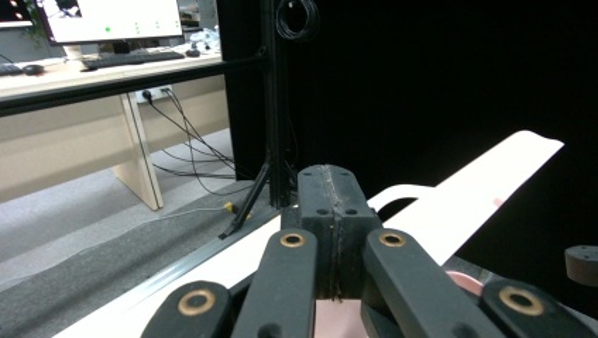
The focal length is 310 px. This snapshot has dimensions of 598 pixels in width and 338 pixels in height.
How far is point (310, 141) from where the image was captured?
4.750ft

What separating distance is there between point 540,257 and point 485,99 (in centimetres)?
45.1

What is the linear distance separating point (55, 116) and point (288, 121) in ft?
3.05

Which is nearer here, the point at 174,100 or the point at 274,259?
the point at 274,259

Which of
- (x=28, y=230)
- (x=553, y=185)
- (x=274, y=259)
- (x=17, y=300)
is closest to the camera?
(x=274, y=259)

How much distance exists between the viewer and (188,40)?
176.2 centimetres

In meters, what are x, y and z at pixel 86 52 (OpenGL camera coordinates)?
(-1.058, 0.581, -1.512)

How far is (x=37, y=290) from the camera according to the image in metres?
1.17

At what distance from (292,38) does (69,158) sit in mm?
1035

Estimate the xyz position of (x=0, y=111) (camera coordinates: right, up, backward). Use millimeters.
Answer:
(-699, 134, -713)

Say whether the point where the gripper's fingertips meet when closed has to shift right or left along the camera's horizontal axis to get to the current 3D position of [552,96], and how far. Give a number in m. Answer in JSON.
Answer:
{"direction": "right", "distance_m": 0.586}

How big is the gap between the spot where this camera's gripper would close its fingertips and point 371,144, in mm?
1107

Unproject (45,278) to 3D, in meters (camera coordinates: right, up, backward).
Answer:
(-1.016, -0.439, -1.219)

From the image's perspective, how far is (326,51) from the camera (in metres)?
1.16

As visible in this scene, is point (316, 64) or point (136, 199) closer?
point (316, 64)

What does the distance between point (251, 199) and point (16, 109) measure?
0.90 meters

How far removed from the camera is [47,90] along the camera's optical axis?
76.1cm

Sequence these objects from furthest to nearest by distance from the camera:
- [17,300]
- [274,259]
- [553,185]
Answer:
[17,300] → [553,185] → [274,259]

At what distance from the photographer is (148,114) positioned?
1.40m

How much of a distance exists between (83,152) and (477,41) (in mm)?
1489

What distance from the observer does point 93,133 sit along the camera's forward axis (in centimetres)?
129.1

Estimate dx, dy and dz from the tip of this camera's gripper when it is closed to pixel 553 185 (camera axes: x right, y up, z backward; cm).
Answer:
(61.9, -3.2, -63.6)

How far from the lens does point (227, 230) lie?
141.5cm

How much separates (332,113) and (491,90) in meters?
0.60

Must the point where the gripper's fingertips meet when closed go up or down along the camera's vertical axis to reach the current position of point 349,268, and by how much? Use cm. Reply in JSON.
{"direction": "down", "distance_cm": 2.0}

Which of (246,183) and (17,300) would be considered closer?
(17,300)

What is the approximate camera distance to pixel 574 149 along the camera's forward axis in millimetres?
709
